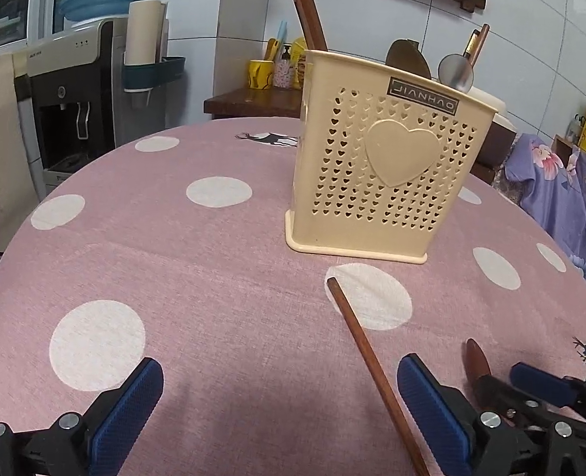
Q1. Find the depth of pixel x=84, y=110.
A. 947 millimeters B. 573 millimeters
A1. B.

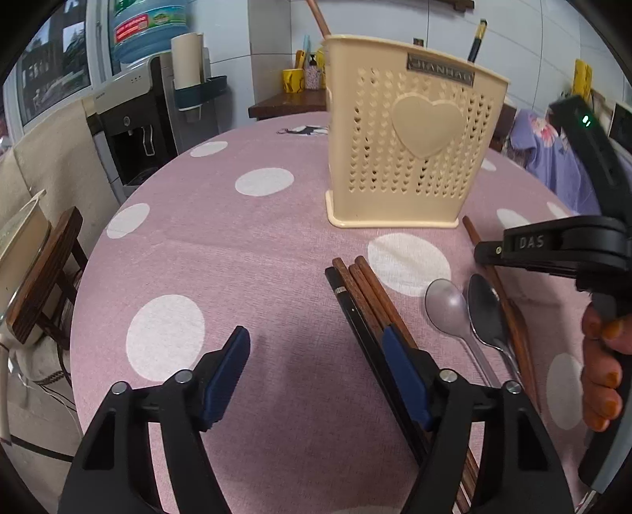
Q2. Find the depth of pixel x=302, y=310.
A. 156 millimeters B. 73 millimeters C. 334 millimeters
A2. A.

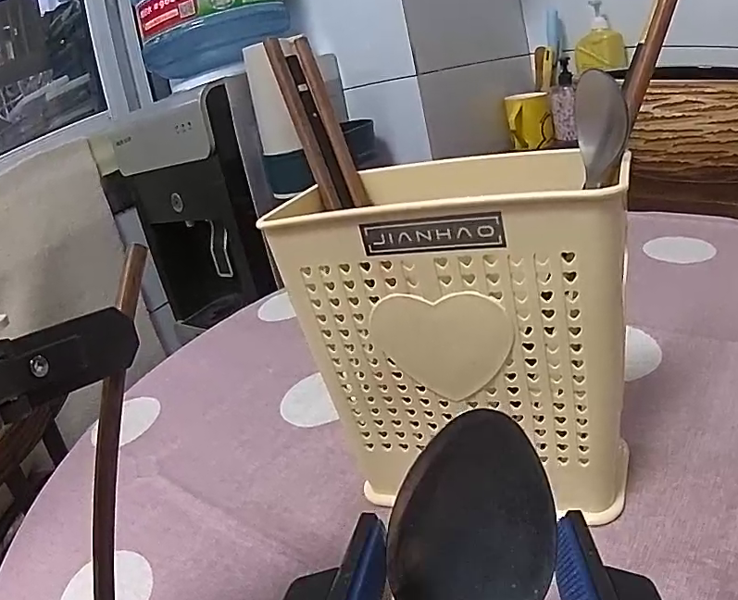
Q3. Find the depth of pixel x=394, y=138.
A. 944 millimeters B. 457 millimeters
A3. A.

